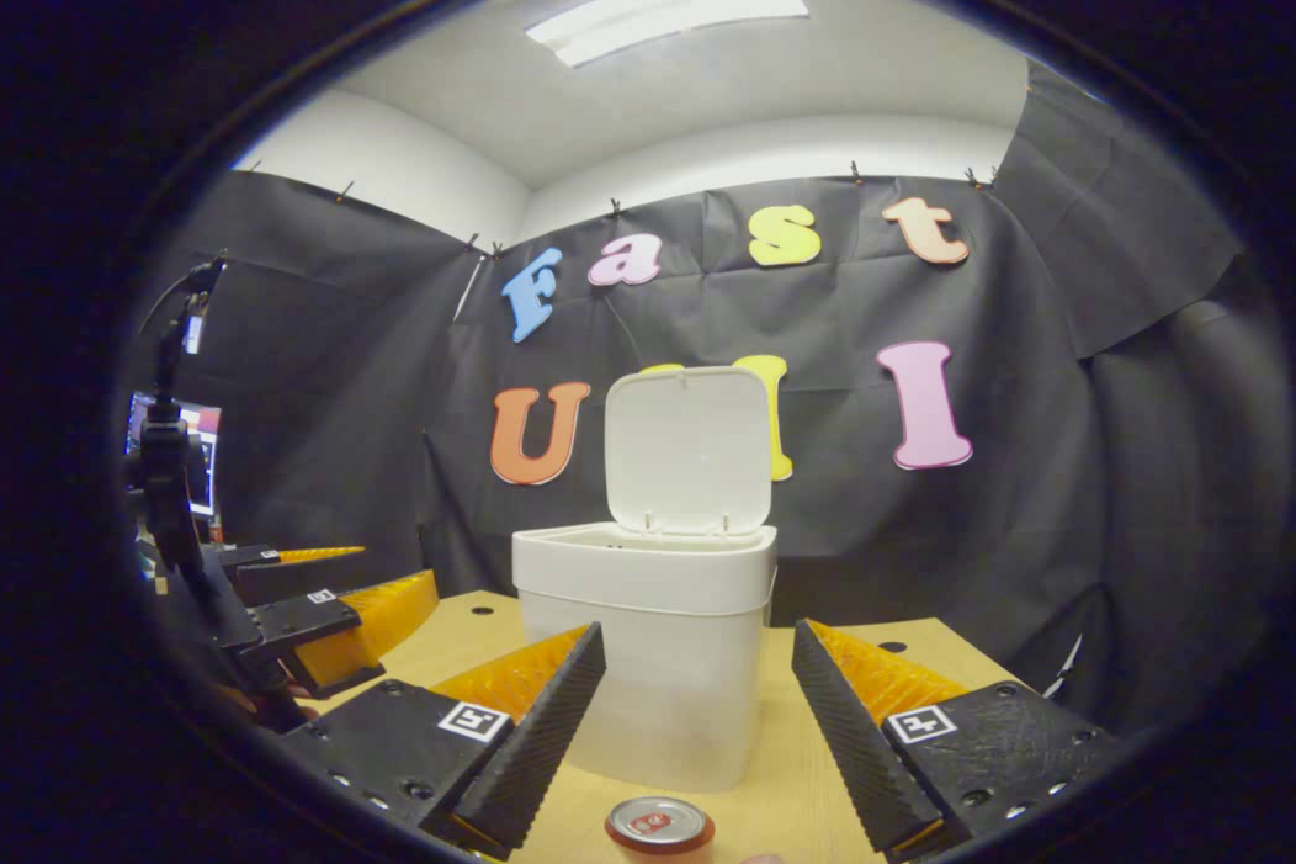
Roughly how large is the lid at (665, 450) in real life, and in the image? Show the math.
Actual size ≈ 19.0 cm
Edges: (605, 450), (770, 450)
Size in the image = 770 - 605 = 165 px
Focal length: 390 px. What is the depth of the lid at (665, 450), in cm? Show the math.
Distance from the camera = focal length × actual size / size in the image = 390 × 19.0 / 165 = 44.9 cm
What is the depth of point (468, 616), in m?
0.714
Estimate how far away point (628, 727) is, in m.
0.252
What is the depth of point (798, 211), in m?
0.858
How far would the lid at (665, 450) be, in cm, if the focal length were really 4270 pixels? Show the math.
Distance from the camera = focal length × actual size / size in the image = 4270 × 19.0 / 165 = 491.7 cm
